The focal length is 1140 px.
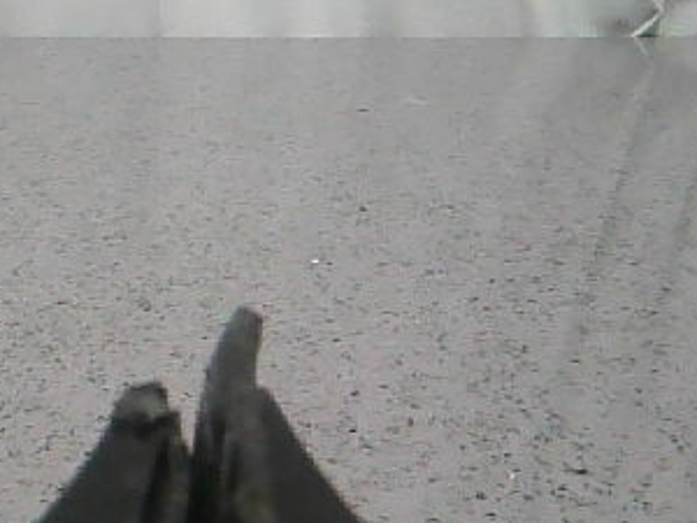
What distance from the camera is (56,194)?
47.8 cm

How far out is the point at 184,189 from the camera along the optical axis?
0.490 meters

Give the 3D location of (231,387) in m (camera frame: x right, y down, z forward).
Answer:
(-0.012, 0.013, 0.119)

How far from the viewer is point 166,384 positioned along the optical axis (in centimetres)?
33.4

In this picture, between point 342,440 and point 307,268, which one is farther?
point 307,268

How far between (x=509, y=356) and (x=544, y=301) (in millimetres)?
46

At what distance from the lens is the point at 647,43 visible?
794 millimetres

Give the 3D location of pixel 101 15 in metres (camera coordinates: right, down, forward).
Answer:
(-0.169, -0.169, 0.763)

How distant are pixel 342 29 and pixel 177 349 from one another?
1.566 feet

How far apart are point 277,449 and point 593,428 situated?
23.4 cm

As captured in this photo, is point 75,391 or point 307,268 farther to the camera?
point 307,268

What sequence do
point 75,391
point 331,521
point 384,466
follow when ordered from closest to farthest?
1. point 331,521
2. point 384,466
3. point 75,391

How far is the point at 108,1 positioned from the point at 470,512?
1.854ft

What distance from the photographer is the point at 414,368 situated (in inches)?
13.81

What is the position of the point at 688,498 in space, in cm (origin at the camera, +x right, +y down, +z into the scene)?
(8.2, 5.8, 29.7)

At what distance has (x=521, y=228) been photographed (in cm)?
46.3

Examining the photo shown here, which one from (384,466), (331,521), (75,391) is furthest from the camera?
(75,391)

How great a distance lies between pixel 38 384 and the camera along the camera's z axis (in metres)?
0.329

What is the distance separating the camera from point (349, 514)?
3.75 inches

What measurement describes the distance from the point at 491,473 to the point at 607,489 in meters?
0.028

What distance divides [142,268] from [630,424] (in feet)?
0.579

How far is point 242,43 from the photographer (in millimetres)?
762

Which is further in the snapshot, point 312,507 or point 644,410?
point 644,410
